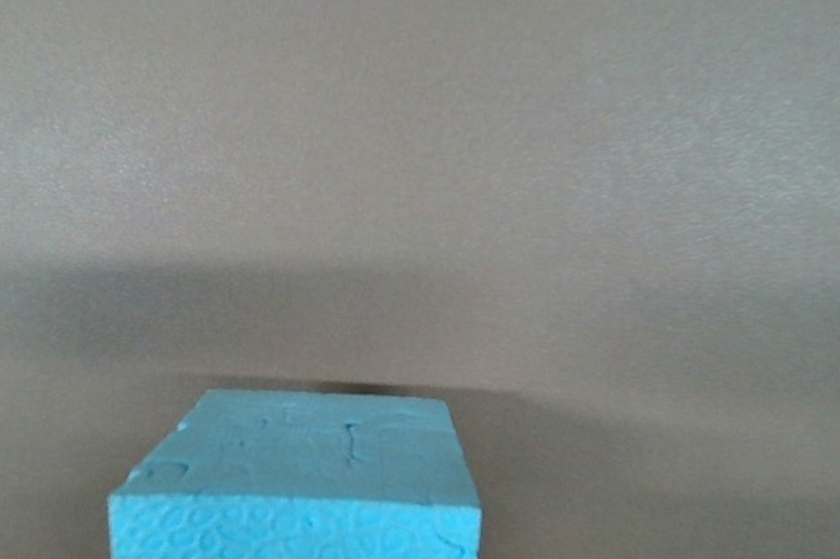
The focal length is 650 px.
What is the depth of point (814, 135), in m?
0.172
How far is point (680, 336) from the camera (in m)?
0.181
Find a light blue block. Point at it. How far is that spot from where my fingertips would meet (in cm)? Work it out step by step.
Where the fingertips would meet: pixel (317, 529), depth ≈ 16.4 cm
Light blue block: pixel (291, 509), depth ≈ 10.2 cm
Forward = object depth - fingertip depth = 10.2 - 16.4 = -6.2 cm
Right of the fingertips ≈ 0.0 cm
Down from the fingertips ≈ -2.6 cm
Distance = √(forward² + right² + down²) = √((-6.2)² + 0.0² + (-2.6)²) = 6.7 cm
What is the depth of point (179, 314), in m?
0.201
